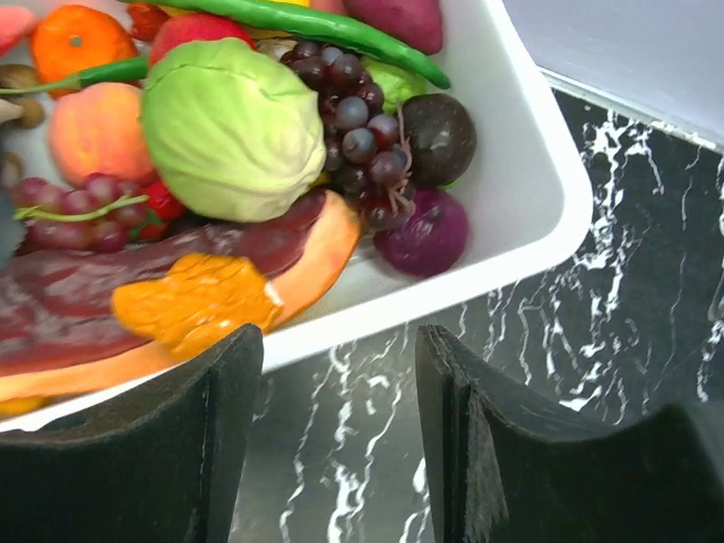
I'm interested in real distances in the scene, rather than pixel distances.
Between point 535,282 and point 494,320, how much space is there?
0.051 meters

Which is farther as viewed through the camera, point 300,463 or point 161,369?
point 300,463

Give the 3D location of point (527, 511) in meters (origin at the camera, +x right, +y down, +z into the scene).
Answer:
(0.020, 0.030, 0.060)

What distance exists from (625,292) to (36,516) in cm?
46.3

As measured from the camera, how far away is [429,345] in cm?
12.3

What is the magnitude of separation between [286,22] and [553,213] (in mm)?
207

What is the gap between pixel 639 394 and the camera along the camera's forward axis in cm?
41.3

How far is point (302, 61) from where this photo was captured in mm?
309

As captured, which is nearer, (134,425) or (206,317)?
(134,425)

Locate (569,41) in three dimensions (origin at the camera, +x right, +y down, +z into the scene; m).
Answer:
(0.184, -0.204, 0.432)

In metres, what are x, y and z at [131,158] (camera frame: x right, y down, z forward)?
(-0.146, -0.071, 0.312)

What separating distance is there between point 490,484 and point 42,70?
387 mm

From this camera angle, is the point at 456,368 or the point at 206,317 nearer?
the point at 456,368

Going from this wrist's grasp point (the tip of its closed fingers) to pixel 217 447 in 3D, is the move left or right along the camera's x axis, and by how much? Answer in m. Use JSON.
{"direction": "left", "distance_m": 0.022}

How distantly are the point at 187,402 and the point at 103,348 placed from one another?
224mm

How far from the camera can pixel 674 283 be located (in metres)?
0.438

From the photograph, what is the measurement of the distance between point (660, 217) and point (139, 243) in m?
0.438

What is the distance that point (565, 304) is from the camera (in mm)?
417

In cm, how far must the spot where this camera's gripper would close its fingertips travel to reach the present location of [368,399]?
24.1

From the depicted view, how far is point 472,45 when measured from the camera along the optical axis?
12.38 inches

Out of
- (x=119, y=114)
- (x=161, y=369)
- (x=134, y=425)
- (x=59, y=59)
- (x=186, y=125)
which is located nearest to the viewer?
(x=134, y=425)

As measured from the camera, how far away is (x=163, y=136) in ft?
0.779

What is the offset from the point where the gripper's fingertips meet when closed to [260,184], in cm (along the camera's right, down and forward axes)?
(-4.4, -6.2, 10.0)

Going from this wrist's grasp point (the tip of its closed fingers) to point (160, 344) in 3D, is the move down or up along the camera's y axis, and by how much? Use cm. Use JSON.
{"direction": "down", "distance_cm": 2.3}

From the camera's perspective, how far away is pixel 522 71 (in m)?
0.282

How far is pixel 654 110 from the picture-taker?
46.7 centimetres

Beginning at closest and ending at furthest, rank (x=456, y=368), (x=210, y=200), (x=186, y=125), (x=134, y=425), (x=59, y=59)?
(x=134, y=425) < (x=456, y=368) < (x=186, y=125) < (x=210, y=200) < (x=59, y=59)
